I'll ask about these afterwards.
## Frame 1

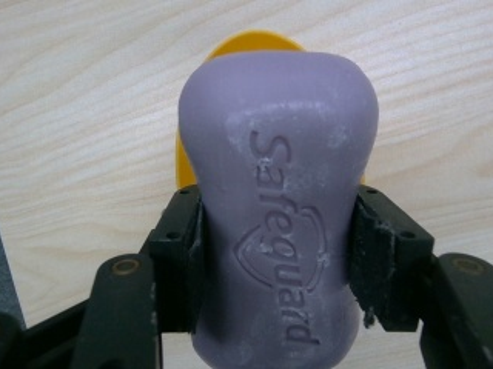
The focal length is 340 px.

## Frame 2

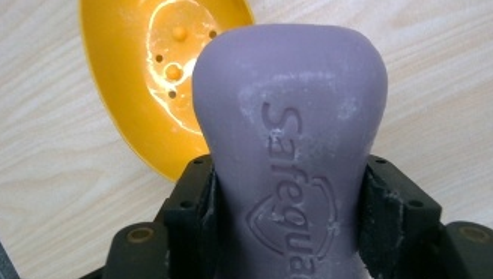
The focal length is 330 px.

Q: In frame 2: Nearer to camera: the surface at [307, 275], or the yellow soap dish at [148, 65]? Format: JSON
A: {"answer": "surface at [307, 275]"}
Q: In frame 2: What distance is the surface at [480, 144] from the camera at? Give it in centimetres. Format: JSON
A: {"answer_cm": 18.8}
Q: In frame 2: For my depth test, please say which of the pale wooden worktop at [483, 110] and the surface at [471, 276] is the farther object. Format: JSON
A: {"answer": "pale wooden worktop at [483, 110]"}
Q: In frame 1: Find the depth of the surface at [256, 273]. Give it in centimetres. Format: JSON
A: {"answer_cm": 8.1}
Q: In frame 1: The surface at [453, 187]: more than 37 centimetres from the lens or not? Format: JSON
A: {"answer": false}
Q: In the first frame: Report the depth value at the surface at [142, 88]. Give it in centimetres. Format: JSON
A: {"answer_cm": 19.7}
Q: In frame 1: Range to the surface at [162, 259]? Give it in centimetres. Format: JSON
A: {"answer_cm": 7.2}
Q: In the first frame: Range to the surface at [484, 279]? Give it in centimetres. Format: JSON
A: {"answer_cm": 6.3}
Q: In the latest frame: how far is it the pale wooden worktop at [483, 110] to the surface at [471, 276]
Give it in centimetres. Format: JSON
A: {"answer_cm": 17.3}
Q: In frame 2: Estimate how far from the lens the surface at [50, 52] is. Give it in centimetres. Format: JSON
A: {"answer_cm": 21.1}
